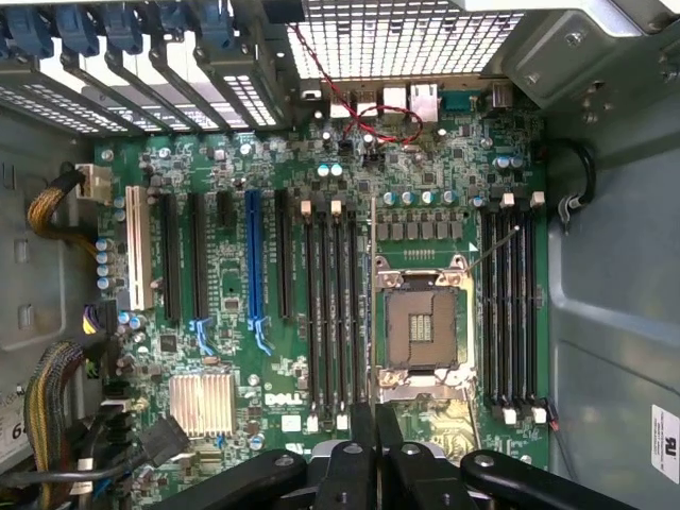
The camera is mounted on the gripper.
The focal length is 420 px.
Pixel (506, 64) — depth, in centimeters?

Pixel (506, 64) appears at a camera distance of 23.8 centimeters.

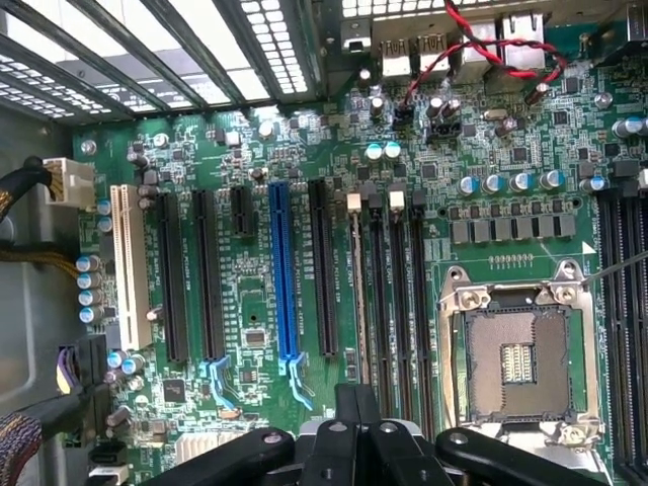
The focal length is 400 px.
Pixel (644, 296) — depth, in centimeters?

Pixel (644, 296) appears at a camera distance of 19.5 centimeters.

